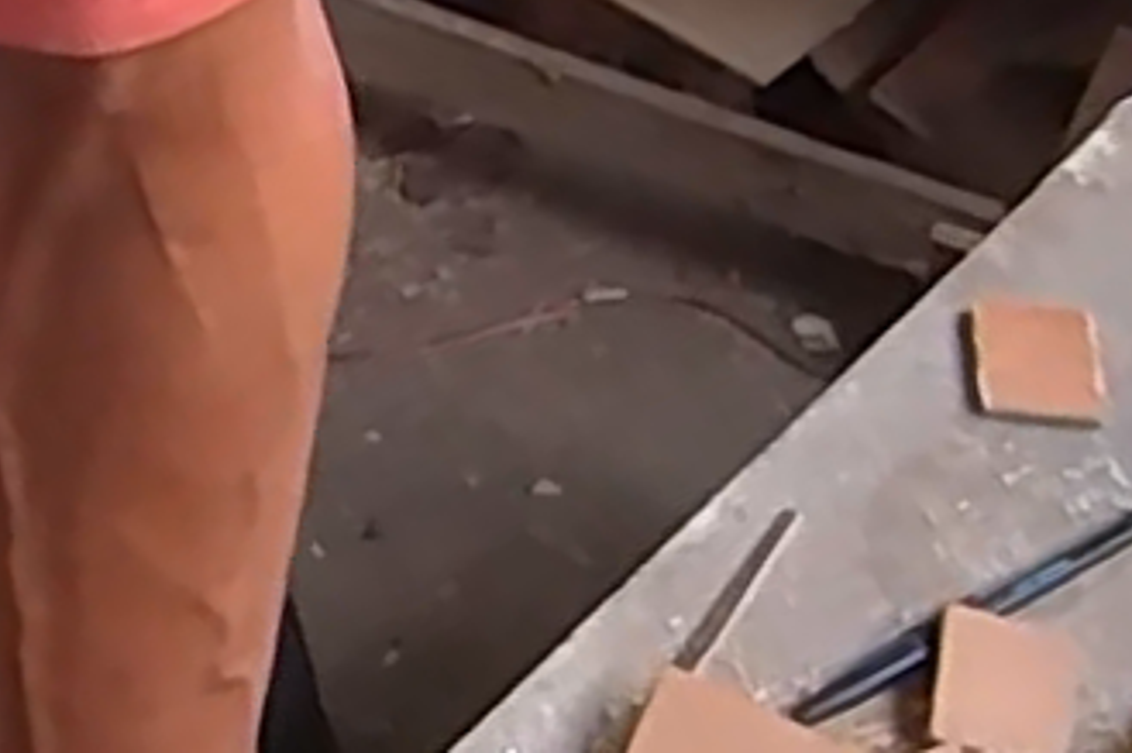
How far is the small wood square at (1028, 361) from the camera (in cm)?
59.3
